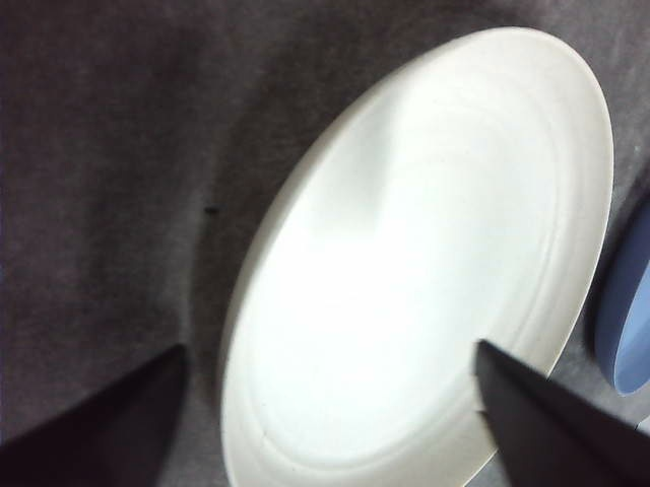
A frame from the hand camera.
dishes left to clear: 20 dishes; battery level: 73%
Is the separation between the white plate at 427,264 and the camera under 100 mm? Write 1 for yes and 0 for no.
0

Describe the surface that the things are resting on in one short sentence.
They are resting on a dark, greyish-brown, mottled surface.

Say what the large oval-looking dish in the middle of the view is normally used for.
serving or holding food

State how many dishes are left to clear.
20 dishes

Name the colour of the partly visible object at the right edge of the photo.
blue

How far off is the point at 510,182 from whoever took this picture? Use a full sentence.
The point at 510,182 is at a depth of 200 mm.

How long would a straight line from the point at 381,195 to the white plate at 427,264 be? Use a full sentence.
The point at 381,195 and the white plate at 427,264 are 44 mm apart.

